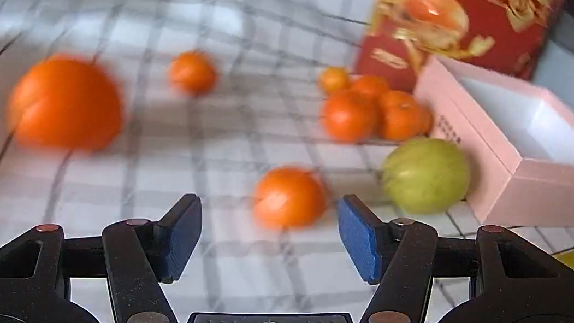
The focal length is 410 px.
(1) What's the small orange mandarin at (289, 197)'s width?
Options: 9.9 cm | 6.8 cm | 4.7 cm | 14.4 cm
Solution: 4.7 cm
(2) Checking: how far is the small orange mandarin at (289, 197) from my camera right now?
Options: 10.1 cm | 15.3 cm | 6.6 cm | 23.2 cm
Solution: 23.2 cm
